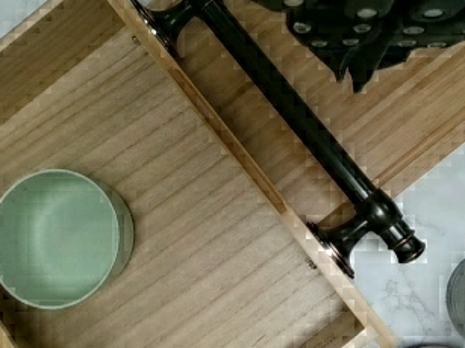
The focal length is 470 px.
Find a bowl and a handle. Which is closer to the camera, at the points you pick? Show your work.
Bowl: pixel (55, 238), depth ~ 42.6 cm
Handle: pixel (294, 114), depth ~ 37.0 cm
Comparison: 37.0 < 42.6
Closer: handle
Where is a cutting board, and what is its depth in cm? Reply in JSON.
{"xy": [421, 114], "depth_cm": 43.4}
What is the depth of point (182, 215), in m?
0.427
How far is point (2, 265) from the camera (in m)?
0.381
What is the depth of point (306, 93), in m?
0.444
